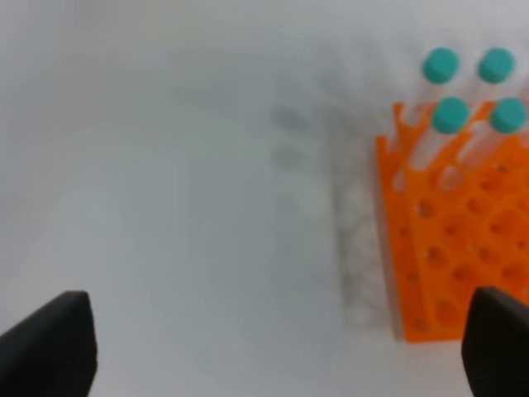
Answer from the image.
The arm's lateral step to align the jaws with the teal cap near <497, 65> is 13.4 centimeters right.
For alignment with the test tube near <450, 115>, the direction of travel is right.
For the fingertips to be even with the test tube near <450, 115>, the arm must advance 18.7 centimeters.
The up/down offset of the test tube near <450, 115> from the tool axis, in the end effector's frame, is 0.6 centimeters up.
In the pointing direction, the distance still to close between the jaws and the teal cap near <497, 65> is 20.8 centimeters.
